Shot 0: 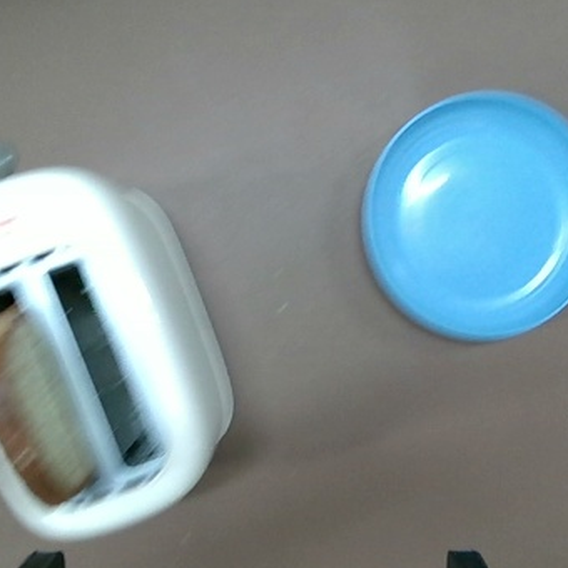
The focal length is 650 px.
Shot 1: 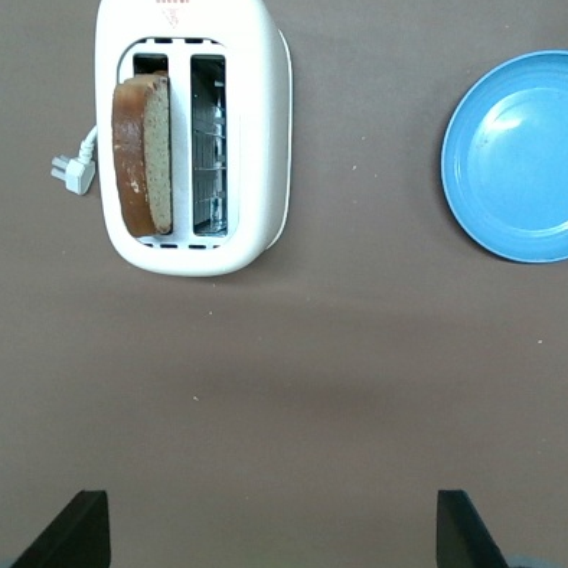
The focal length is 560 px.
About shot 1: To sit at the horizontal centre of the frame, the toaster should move right.
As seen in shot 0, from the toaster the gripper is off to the right.
